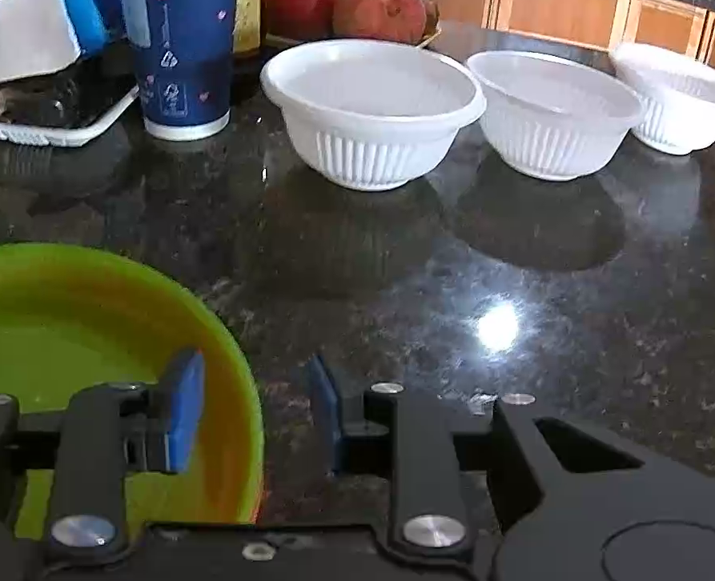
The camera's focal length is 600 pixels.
From where this photo was taken, how far away is the white tray at 38,134?
A) 211.7 centimetres
B) 114.3 centimetres
C) 61.7 centimetres
D) 33.3 centimetres
D) 33.3 centimetres
How far apart, point to point, are the blue paper cup at 181,18 and the white tray at 38,134?
A) 19.7 centimetres
B) 52.2 centimetres
C) 32.1 centimetres
D) 12.1 centimetres
D) 12.1 centimetres
How far does point 398,105 lie from the point of view of this shot?
A) 19.9 centimetres
B) 10.4 centimetres
C) 72.6 centimetres
D) 38.0 centimetres
D) 38.0 centimetres
Depth-wise, the blue paper cup at 181,18 or point 46,443: which comes first?
A) the blue paper cup at 181,18
B) point 46,443
B) point 46,443
what depth is point 66,442 at
A) 4.9 centimetres
B) 7.2 centimetres
B) 7.2 centimetres
